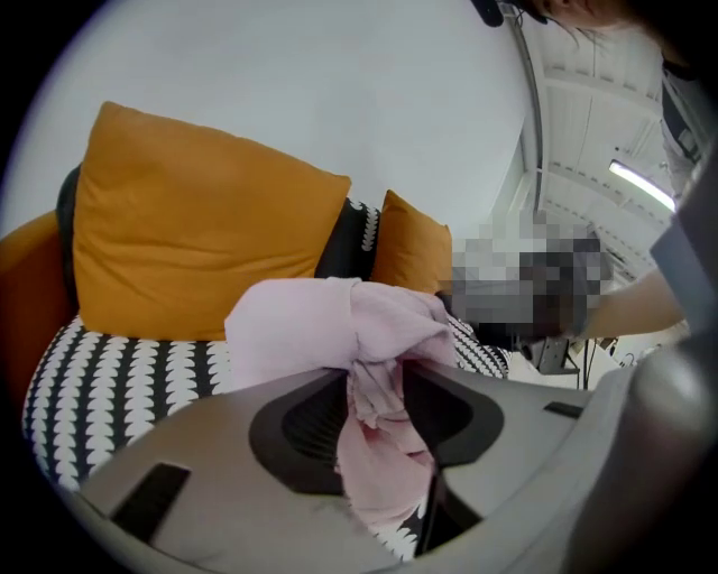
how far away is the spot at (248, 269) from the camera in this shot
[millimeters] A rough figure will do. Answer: Roughly 226 mm
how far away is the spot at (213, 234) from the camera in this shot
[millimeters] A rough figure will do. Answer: Roughly 182 mm
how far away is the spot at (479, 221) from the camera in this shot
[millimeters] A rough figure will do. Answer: Roughly 1197 mm
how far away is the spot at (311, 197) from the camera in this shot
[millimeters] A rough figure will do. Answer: Roughly 278 mm
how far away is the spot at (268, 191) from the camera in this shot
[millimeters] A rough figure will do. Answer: Roughly 223 mm
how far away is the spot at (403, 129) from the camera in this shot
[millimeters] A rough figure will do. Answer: Roughly 498 mm
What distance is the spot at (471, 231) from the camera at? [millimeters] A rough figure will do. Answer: Roughly 1184 mm
